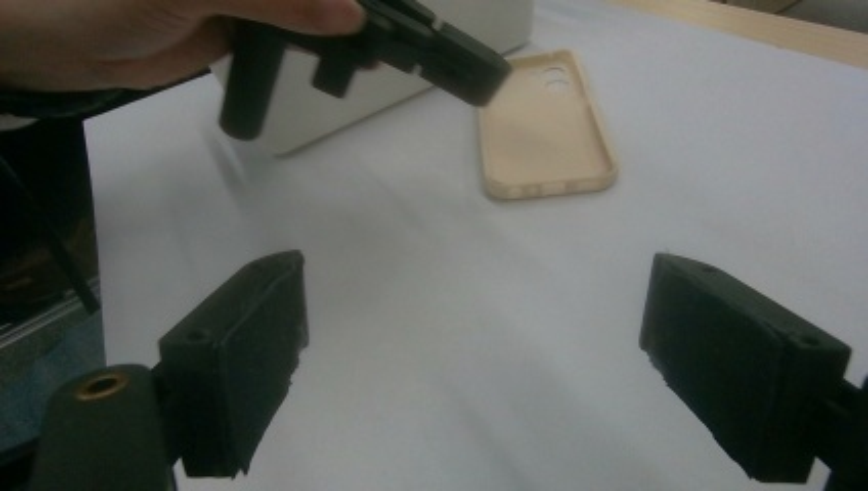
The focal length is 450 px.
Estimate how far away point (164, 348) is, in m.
0.065
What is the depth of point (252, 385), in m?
0.074
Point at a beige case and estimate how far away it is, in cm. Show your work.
Pixel: (547, 152)
Edges: (481, 131), (599, 118)
Size in pixels = sqrt((599 - 481)^2 + (131 - 118)^2) = 119 px
Real size ≈ 8.2 cm
Distance from the camera = focal length * real size / size in pixels = 450 * 8.2 / 119 = 31.0 cm
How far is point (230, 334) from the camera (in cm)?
6.8
